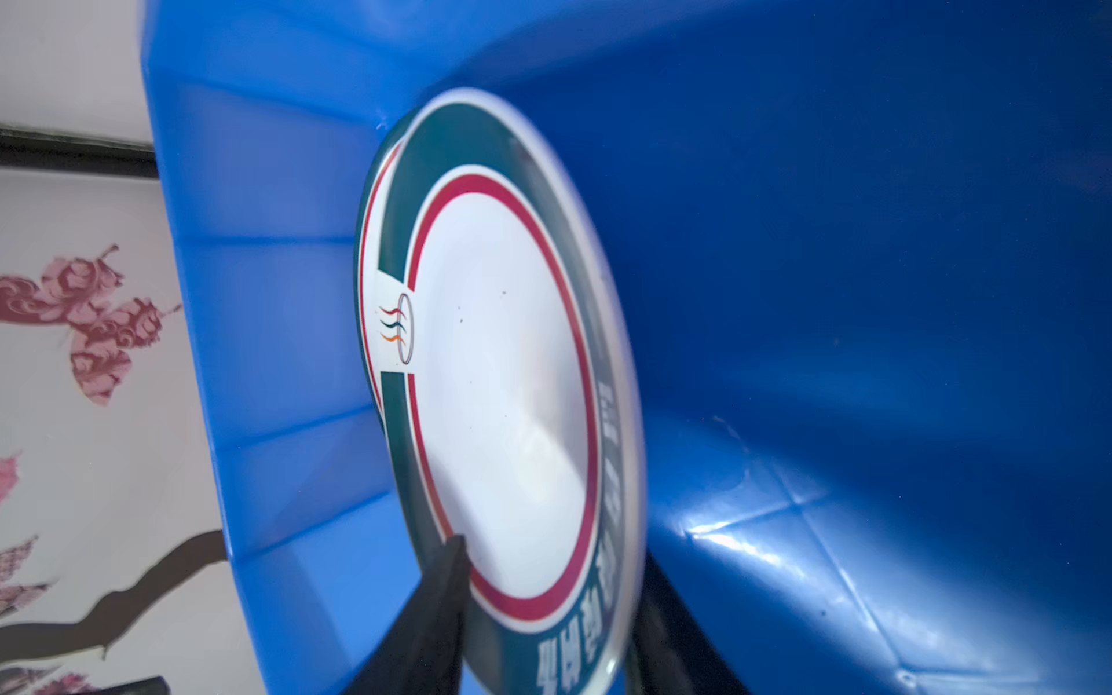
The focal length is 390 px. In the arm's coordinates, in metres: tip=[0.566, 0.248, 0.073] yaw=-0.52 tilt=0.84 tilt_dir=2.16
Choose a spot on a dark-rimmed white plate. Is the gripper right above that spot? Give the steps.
Dark-rimmed white plate: pixel (505, 372)
Going straight down, the gripper lands at: (582, 523)
Error right in the picture ≈ -0.040 m
Error up in the picture ≈ 0.032 m
Picture right, in the arm's axes = (cos(yaw), sin(yaw)) = (cos(-0.52), sin(-0.52)) = (0.868, -0.497)
Picture up, in the arm's axes = (-sin(yaw), cos(yaw)) = (0.497, 0.868)
Move = error right × picture right + error up × picture up = -0.040 × (0.868, -0.497) + 0.032 × (0.497, 0.868) = (-0.019, 0.048) m
Goal = tip + move = (0.566, 0.248) + (-0.019, 0.048) = (0.547, 0.296) m
Length of the move = √((-0.019)² + 0.048²) = 0.052 m
Lined up (within 0.02 m)? 0.052 ≥ 0.02, so no
